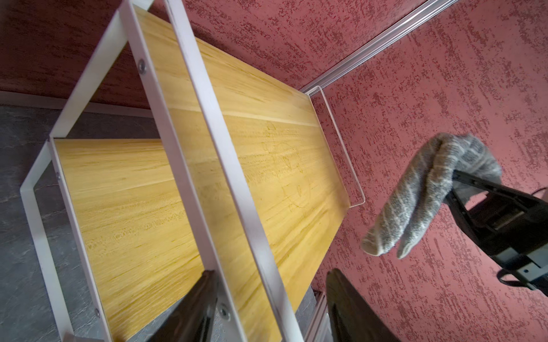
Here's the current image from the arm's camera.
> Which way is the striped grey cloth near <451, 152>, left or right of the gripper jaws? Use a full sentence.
For alignment with the striped grey cloth near <451, 152>, the direction of travel is right.
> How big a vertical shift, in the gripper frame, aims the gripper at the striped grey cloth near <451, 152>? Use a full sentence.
In the wrist camera image, the vertical offset of the striped grey cloth near <451, 152> from the gripper's pointing line is 0.9 centimetres up.
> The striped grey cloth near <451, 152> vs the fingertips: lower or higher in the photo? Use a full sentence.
The striped grey cloth near <451, 152> is higher in the photo.
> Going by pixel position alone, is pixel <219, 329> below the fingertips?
Yes.
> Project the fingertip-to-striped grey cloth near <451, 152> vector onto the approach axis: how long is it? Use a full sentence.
Along the gripper's pointing direction, the striped grey cloth near <451, 152> lies ahead of the fingertips by 13.4 centimetres.
